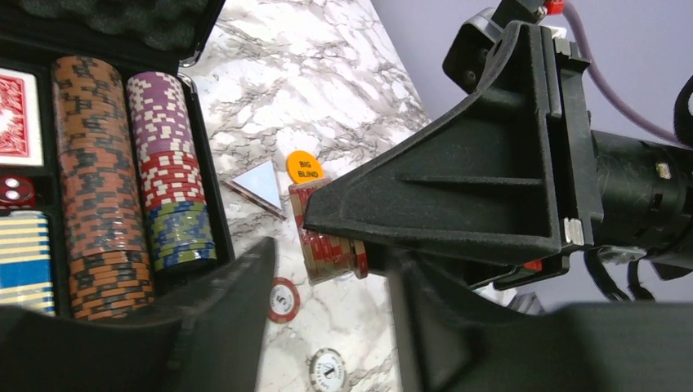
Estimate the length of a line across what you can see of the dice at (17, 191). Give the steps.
Actual size ≈ 1.9 cm
Endpoints: (17, 175), (17, 208)
Size in pixels = 208 - 175 = 33 px
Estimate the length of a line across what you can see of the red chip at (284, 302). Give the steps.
Actual size ≈ 3.7 cm
Endpoints: (282, 322), (287, 279)
Size in pixels = sqrt((287 - 282)^2 + (322 - 279)^2) = 43 px
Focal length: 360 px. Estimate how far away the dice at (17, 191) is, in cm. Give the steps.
Distance = focal length * actual size / size in pixels = 360 * 1.9 / 33 = 20.7 cm
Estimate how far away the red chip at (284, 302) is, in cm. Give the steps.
Distance = focal length * actual size / size in pixels = 360 * 3.7 / 43 = 31.0 cm
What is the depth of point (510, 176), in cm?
13.1
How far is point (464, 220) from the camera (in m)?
0.125
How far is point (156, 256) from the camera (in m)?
0.225
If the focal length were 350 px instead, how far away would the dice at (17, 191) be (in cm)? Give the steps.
Distance = focal length * actual size / size in pixels = 350 * 1.9 / 33 = 20.2 cm
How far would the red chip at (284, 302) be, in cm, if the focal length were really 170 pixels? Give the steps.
Distance = focal length * actual size / size in pixels = 170 * 3.7 / 43 = 14.6 cm
